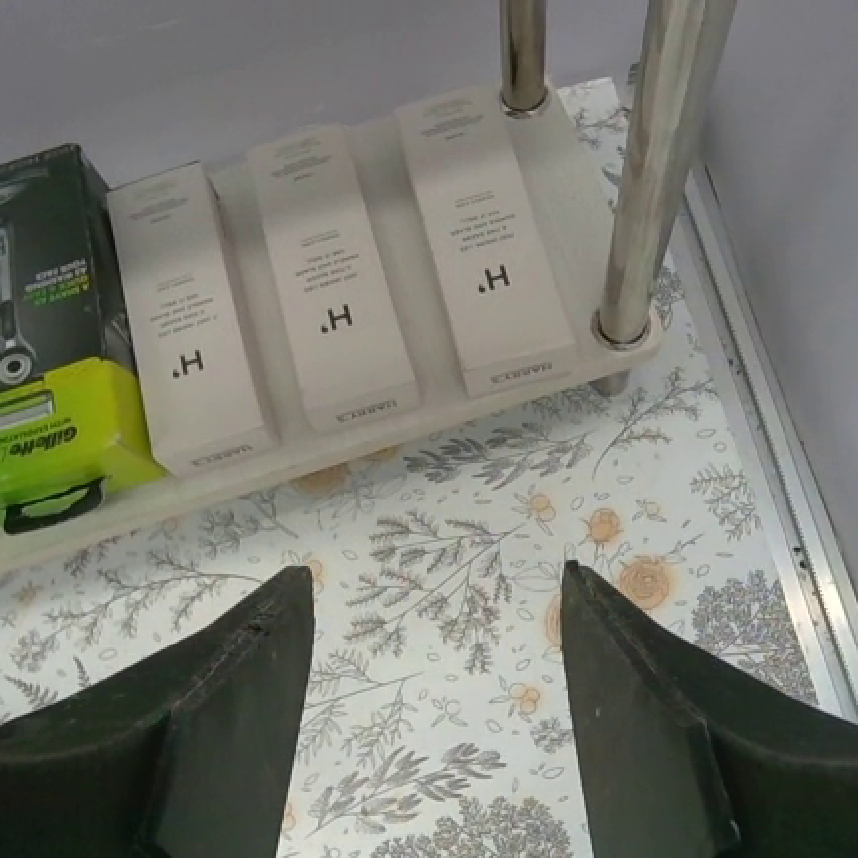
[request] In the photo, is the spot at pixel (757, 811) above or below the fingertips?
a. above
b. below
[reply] b. below
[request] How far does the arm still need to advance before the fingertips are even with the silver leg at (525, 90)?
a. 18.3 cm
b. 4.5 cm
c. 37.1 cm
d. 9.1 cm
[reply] c. 37.1 cm
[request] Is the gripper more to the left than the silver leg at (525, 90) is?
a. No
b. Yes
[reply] b. Yes
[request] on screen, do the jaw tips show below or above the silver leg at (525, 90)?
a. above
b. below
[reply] b. below
